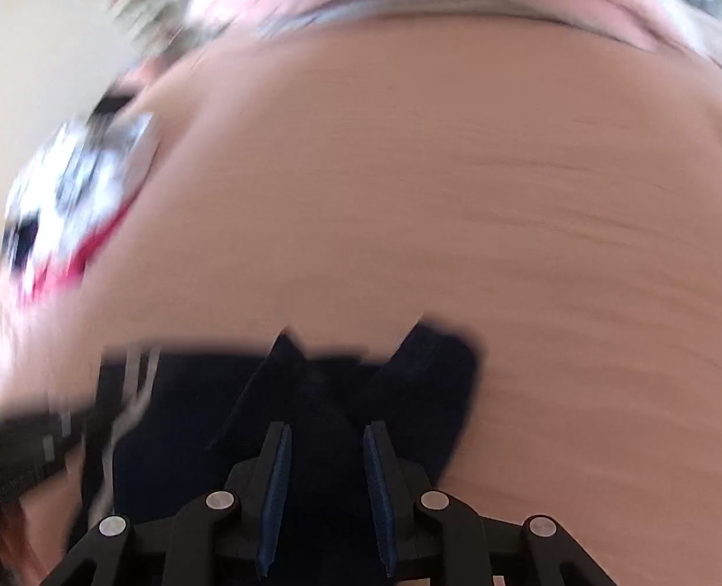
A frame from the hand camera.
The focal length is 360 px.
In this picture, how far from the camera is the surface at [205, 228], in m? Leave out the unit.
0.291
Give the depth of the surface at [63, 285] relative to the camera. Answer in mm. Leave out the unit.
352
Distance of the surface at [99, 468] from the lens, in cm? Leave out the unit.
16.8
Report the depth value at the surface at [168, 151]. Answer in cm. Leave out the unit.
45.0
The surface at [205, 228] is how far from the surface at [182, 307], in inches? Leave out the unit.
3.3
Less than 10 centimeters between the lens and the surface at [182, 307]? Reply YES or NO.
NO
